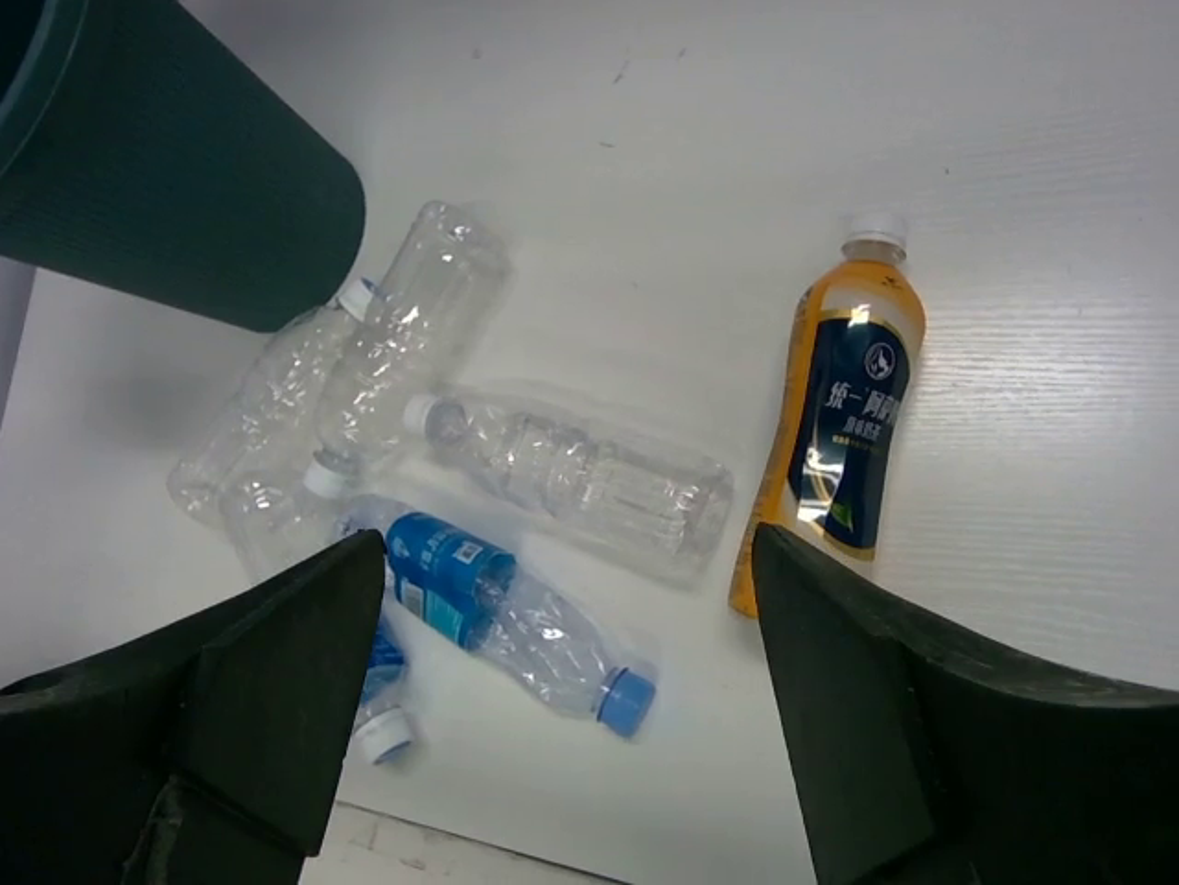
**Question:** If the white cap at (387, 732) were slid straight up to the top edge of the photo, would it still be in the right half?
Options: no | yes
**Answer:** no

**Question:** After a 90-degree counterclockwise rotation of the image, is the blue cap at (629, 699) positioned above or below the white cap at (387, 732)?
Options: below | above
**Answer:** above

